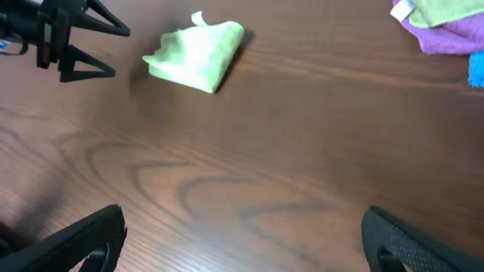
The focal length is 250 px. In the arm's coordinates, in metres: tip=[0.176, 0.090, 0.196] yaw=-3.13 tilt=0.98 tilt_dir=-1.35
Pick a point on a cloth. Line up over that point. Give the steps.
Cloth: pixel (435, 12)
Going straight down, the gripper lands at: (295, 256)
Offset right in the picture ≈ 0.220 m
Offset up in the picture ≈ 0.292 m
Picture right, in the arm's axes = (cos(yaw), sin(yaw)) = (cos(-3.13), sin(-3.13)) = (-1.000, -0.012)
Picture up, in the arm's axes = (-sin(yaw), cos(yaw)) = (0.012, -1.000)
Move = offset right * picture right + offset up * picture up = 0.220 * (-1.000, -0.012) + 0.292 * (0.012, -1.000) = (-0.216, -0.295) m
Goal = tip + move = (0.176, 0.090) + (-0.216, -0.295) = (-0.040, -0.205) m
Length of the move = sqrt((-0.216)^2 + (-0.295)^2) = 0.366 m
Already lined up (within 0.02 m)? 0.366 >= 0.02, so no
